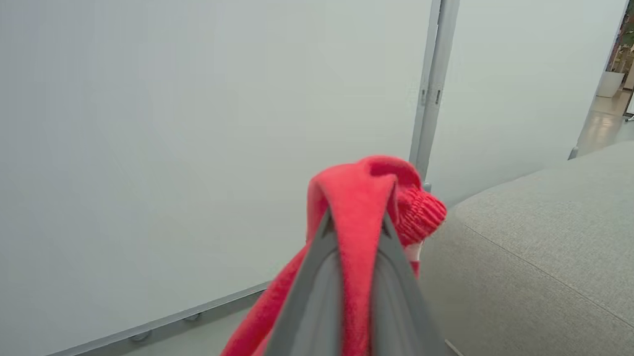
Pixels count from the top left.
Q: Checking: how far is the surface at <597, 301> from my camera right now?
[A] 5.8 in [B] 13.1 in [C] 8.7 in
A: B
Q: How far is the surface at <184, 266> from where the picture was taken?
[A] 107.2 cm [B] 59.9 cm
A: B
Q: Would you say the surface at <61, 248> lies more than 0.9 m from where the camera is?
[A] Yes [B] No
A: B
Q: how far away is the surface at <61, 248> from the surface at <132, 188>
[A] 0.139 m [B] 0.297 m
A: A
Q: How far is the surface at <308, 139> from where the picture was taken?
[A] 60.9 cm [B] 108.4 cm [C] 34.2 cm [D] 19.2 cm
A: A
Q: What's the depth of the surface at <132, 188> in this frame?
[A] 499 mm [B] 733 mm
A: A
